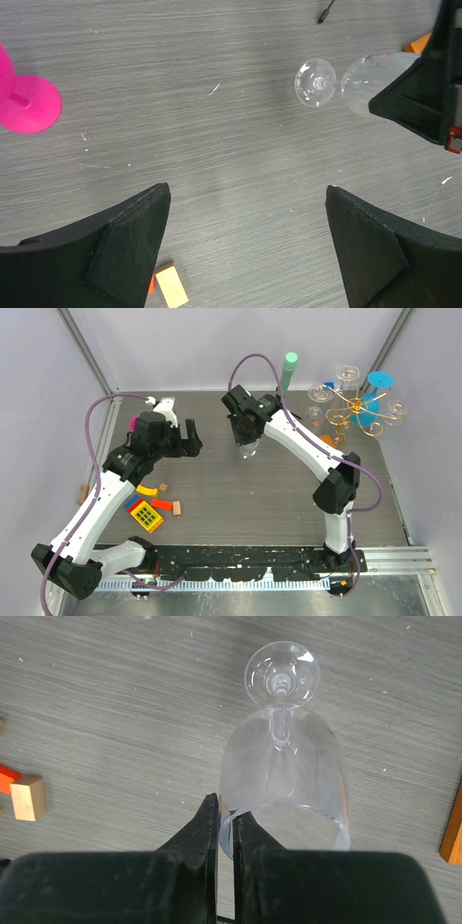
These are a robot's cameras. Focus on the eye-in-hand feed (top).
The lateral move that lines the hand up with the pink goblet at column 19, row 102 is 0.275 m left.
Along the gripper's pointing direction, the pink goblet at column 19, row 102 lies ahead of the fingertips by 0.181 m.
